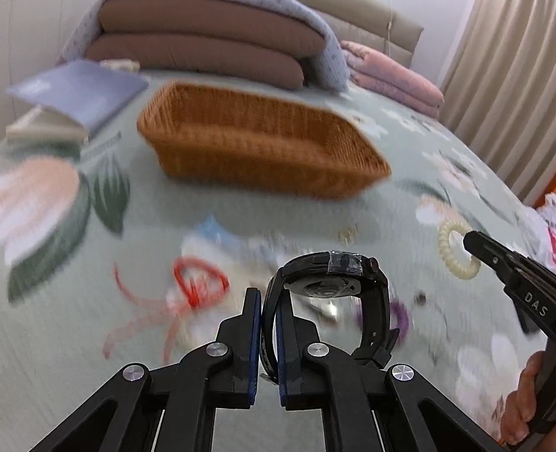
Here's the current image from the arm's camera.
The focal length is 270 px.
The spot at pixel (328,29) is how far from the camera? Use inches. 24.7 in
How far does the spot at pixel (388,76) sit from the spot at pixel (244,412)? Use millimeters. 1504 mm
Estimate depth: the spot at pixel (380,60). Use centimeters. 113.6 cm
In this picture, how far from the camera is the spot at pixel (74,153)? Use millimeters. 259 mm
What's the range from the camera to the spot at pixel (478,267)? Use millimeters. 182 mm
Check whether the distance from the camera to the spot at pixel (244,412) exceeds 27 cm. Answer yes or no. no
